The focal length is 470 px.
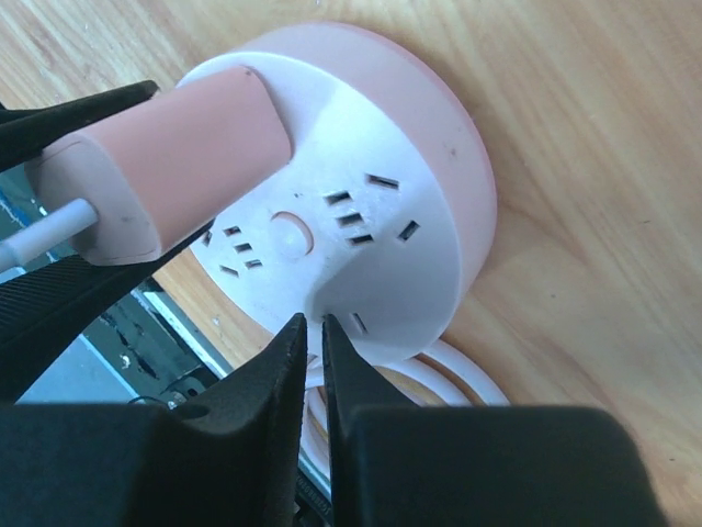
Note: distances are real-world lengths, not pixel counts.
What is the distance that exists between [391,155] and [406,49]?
3.7 cm

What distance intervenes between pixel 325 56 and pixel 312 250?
5.2 centimetres

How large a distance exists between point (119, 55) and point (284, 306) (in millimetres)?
117

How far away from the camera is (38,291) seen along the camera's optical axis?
10.3 centimetres

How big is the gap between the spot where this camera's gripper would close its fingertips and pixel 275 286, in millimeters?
18

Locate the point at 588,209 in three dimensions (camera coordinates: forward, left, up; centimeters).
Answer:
(12.2, -6.0, 1.4)

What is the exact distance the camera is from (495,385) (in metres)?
0.16

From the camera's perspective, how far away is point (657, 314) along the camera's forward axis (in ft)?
0.42

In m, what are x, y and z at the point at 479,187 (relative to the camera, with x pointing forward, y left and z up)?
(0.117, -0.032, 0.019)

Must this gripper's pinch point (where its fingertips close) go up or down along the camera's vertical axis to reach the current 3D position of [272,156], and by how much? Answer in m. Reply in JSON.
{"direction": "up", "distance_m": 0.044}

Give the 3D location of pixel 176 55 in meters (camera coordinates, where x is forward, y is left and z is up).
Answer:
(0.162, 0.061, 0.073)

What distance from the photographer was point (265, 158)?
0.355ft

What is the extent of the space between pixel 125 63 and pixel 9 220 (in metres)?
0.19

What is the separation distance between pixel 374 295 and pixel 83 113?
8.3 cm

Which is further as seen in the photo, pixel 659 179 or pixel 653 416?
pixel 653 416

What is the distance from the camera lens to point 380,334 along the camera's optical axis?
140 mm

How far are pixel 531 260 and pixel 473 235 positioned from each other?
0.03 metres

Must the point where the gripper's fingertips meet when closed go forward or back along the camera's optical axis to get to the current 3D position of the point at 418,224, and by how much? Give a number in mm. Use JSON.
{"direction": "back", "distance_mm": 36}

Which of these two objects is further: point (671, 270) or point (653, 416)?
point (653, 416)

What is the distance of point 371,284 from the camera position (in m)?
0.13

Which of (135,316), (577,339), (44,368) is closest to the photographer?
(44,368)

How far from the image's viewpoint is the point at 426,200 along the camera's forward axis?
4.24 inches

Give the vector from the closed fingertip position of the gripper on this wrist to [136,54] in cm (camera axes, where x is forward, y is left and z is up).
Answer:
(2.1, 6.8, 9.6)

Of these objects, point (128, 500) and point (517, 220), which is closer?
point (128, 500)

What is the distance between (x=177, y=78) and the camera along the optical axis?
6.58 inches

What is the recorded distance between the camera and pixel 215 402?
7.7 cm

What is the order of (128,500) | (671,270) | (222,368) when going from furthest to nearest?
1. (222,368)
2. (671,270)
3. (128,500)
